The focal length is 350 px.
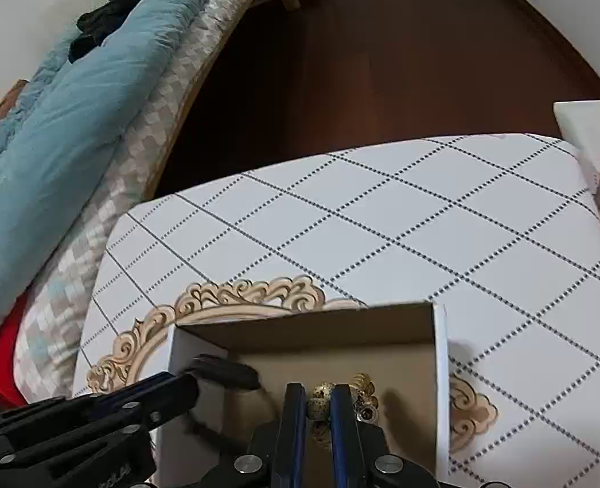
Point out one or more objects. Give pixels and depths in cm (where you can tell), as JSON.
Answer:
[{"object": "teal blanket", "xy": [90, 104], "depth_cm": 48.4}, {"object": "table", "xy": [377, 224], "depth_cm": 29.4}, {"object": "beige bead bracelet", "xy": [323, 399]}, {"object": "open cardboard box", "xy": [440, 374], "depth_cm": 15.4}]

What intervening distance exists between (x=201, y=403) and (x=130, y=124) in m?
0.56

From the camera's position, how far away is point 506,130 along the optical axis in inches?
32.79

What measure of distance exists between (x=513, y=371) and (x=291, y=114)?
1.12 metres

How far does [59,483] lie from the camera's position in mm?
65

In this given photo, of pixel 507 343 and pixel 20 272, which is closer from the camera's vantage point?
pixel 507 343

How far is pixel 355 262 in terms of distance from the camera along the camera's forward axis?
0.28 m

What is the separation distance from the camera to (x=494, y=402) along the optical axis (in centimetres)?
19.2

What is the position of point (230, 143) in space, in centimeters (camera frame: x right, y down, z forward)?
(-24.5, -36.4, 121.5)

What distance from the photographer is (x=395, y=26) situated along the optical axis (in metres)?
1.28

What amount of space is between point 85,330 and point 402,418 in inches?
15.40

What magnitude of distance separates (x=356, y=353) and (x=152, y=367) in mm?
206

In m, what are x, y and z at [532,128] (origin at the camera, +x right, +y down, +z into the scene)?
(0.638, -0.357, 0.807)

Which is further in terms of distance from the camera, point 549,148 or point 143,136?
point 143,136

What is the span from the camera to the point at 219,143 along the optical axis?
1.24m

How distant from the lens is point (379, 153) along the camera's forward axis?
1.095ft

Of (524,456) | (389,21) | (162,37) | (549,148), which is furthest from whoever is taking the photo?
(389,21)

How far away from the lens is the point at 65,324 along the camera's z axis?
1.364 ft
